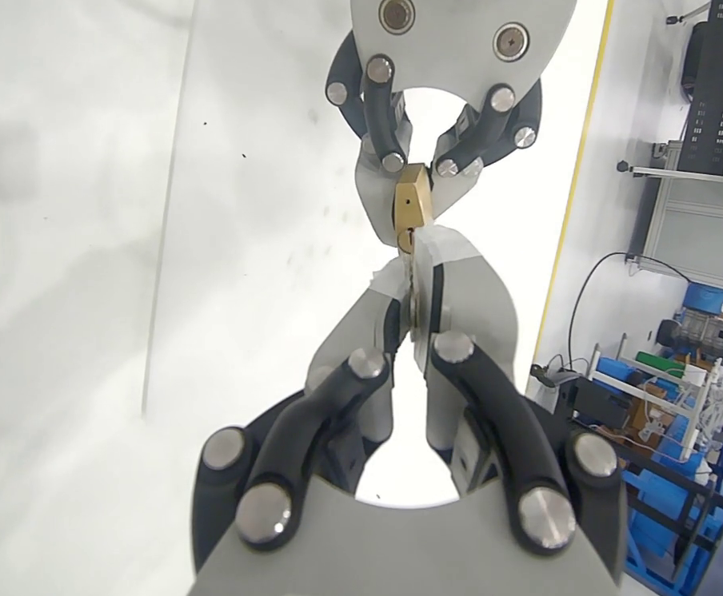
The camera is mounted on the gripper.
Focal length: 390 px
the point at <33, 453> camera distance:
0.218 metres
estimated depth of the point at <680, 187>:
2.436 metres
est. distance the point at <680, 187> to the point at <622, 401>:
1.599 metres
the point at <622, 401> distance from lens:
2.216 metres
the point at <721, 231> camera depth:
2.330 metres
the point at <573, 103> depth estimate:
0.422 metres
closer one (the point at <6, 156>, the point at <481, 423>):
the point at <481, 423>
